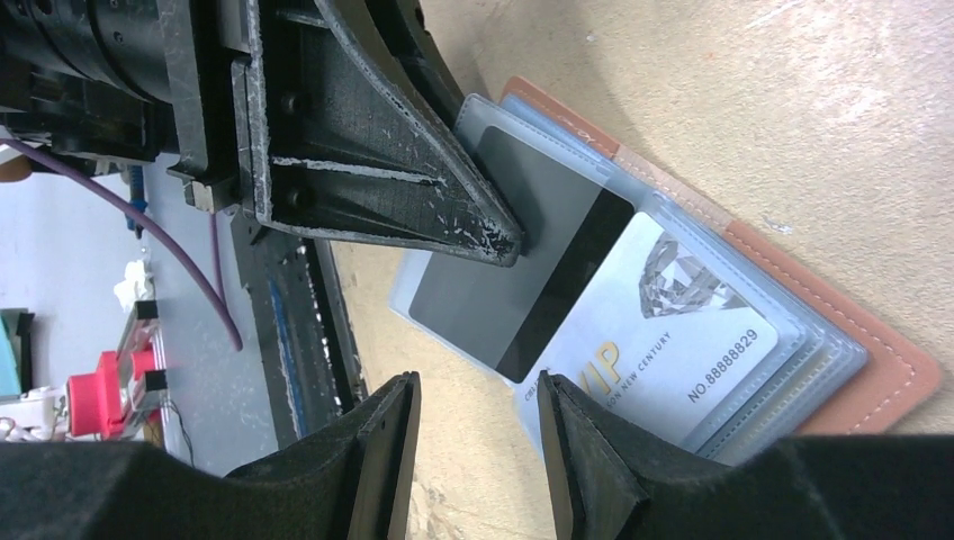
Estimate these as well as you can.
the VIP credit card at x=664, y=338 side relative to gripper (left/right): right
